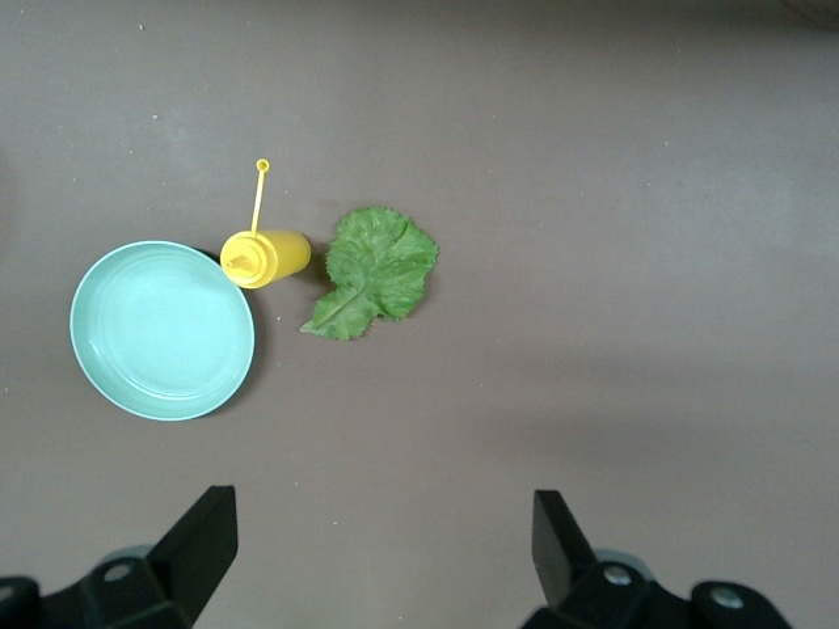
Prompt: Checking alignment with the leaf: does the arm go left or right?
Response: left

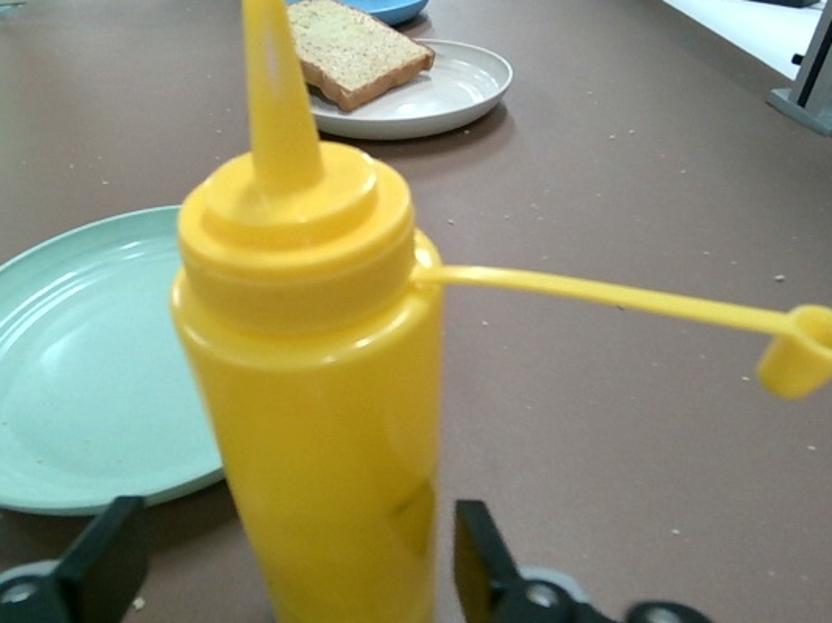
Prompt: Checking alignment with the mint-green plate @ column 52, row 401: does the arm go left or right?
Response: left

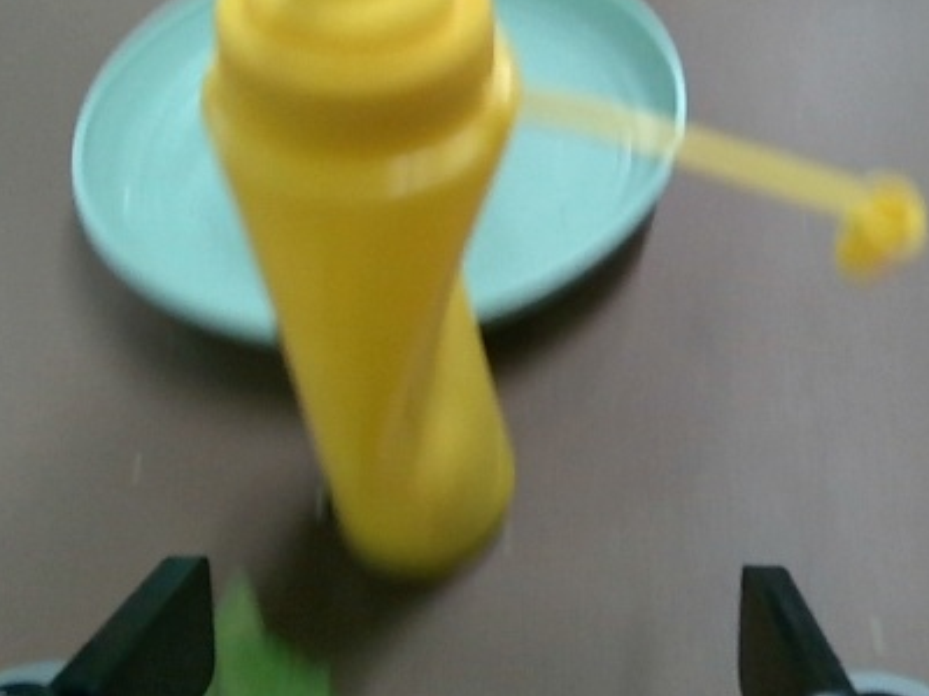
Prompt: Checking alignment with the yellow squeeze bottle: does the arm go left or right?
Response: left

